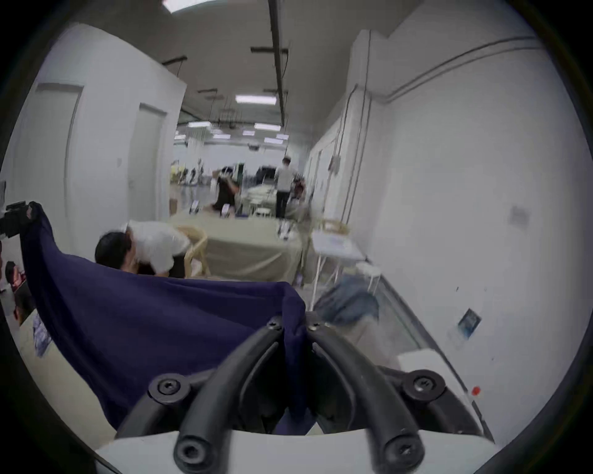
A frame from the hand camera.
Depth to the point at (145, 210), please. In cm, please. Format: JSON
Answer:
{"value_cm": 248}
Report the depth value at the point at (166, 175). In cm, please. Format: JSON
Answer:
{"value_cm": 293}
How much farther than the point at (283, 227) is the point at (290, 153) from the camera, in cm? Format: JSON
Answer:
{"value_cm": 426}
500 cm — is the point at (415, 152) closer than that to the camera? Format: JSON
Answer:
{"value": true}
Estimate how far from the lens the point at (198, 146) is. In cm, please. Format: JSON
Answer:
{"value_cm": 594}
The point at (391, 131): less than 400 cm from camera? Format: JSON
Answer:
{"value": true}
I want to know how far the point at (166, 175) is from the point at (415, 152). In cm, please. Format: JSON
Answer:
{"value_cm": 451}
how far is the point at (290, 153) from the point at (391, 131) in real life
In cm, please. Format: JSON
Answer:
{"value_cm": 475}
